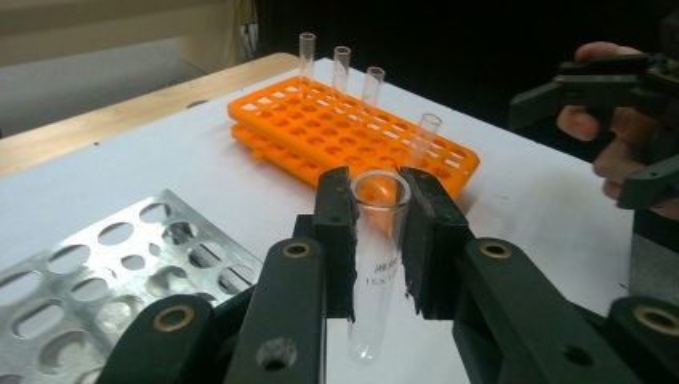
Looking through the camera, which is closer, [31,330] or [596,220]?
[31,330]

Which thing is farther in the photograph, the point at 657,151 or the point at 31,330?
the point at 657,151

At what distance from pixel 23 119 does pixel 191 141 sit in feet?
5.291

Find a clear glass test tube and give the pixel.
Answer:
[373,264]

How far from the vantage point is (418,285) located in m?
0.085

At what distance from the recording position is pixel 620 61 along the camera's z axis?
24.7cm

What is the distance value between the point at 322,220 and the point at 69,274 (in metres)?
0.161

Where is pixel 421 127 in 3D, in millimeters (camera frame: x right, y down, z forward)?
(61, -48, 256)

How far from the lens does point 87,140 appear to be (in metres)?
0.398

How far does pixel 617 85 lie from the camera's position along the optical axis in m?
0.231

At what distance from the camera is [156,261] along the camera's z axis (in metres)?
0.182

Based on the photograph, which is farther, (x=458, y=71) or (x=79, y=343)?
(x=458, y=71)

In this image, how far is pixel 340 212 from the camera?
0.271 feet

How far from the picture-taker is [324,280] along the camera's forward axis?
0.065 metres

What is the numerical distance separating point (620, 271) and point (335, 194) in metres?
0.353

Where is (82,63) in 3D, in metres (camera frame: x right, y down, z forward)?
(-1.409, -0.708, 1.890)

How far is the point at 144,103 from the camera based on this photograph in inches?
18.61
